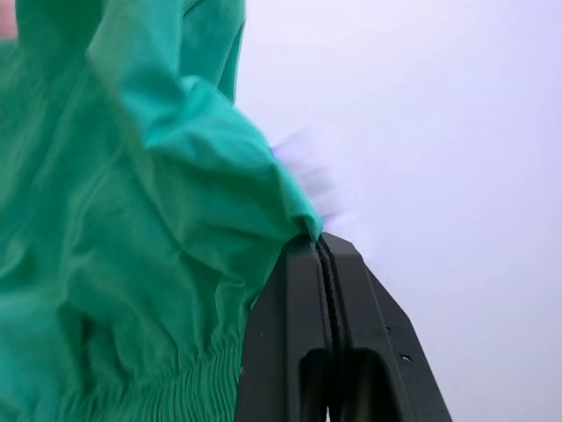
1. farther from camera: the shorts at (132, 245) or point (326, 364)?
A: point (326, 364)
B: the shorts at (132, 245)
B
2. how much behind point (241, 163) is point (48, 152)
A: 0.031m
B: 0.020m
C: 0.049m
C
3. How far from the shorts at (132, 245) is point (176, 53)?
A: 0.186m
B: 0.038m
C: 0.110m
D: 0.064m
D
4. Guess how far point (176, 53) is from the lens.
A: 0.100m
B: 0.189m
A
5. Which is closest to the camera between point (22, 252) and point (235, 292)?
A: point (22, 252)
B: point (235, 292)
B
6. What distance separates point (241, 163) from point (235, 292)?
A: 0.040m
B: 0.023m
A
